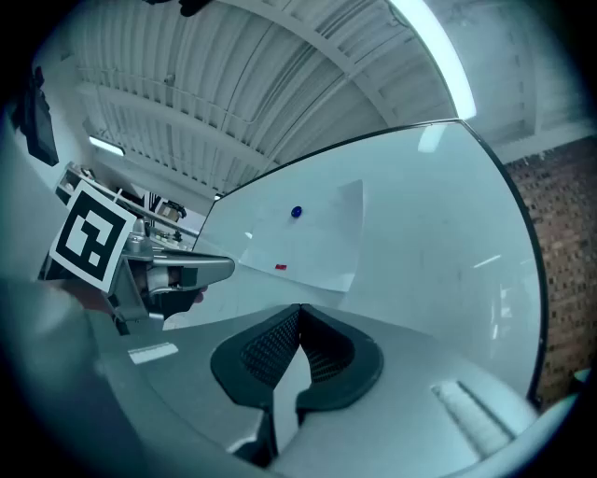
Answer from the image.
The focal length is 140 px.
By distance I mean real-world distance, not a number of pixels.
the spot at x=380, y=264 ↔ the spot at x=288, y=176 distance - 37.7 centimetres
paper pixel - x=312, y=244
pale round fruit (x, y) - Not visible
depth reading for the spot at x=191, y=175 - 246.6 centimetres
